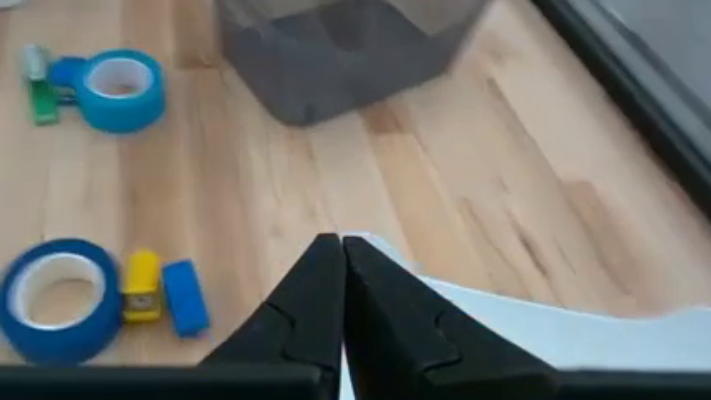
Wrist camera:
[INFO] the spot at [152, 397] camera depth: 3.4 centimeters
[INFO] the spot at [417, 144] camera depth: 40.7 centimeters
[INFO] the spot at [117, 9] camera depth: 43.6 centimeters
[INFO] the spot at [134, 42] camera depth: 41.5 centimeters
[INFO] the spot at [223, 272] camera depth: 31.3 centimeters
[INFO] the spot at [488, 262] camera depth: 35.6 centimeters
